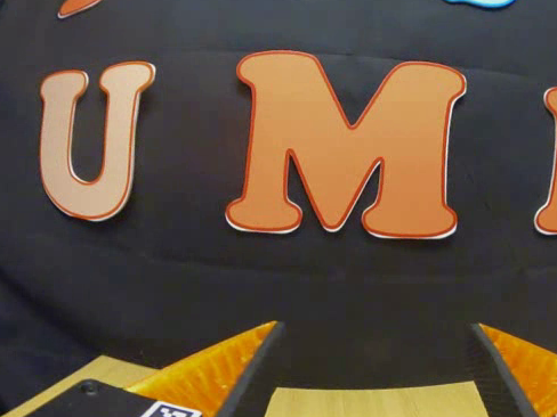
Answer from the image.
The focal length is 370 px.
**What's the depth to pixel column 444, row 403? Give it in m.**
0.58 m

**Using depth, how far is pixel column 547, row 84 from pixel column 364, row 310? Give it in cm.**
61 cm

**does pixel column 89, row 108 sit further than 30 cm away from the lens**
Yes

